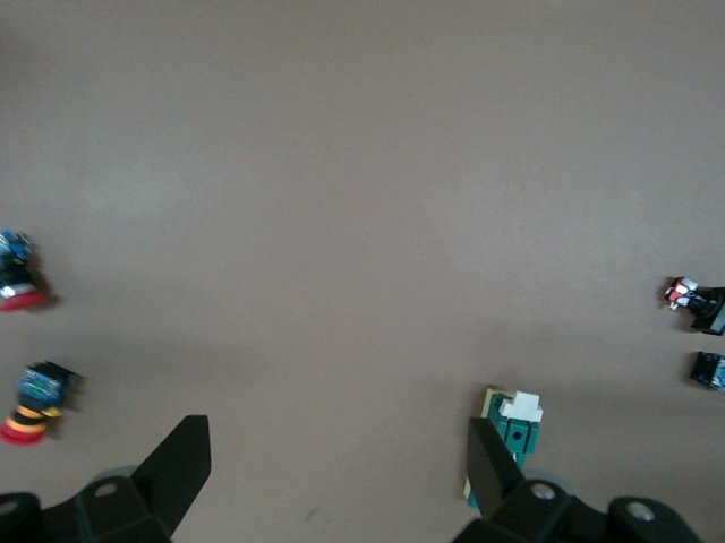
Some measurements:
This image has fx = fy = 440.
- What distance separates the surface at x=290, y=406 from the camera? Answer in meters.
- 0.46m
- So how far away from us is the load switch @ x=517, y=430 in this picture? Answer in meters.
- 0.43m
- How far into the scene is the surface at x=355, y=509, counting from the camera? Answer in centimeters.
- 47cm
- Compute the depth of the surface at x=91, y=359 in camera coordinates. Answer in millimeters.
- 454mm
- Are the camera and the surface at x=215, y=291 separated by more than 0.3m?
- yep
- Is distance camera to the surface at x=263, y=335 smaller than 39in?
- yep
